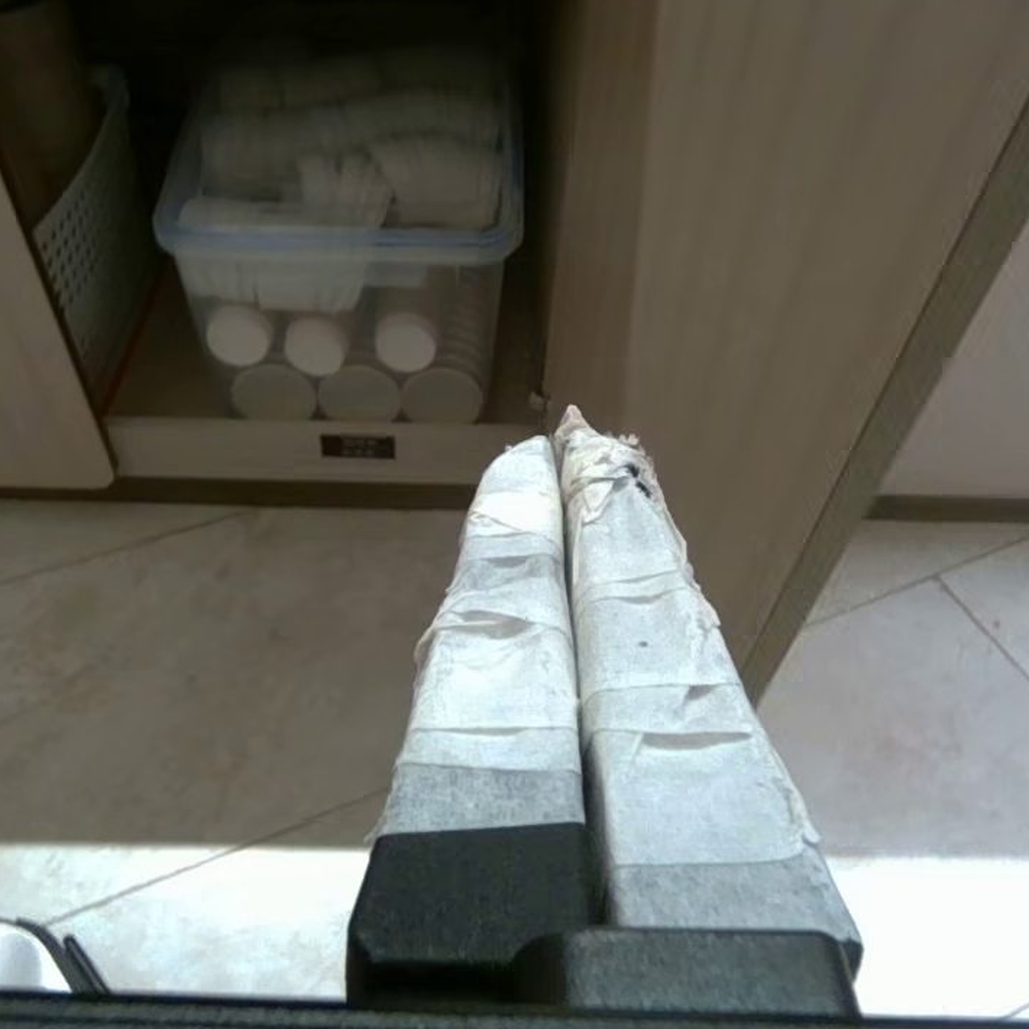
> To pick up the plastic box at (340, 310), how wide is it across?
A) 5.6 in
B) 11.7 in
B
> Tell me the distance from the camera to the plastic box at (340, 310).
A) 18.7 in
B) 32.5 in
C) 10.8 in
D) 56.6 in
B
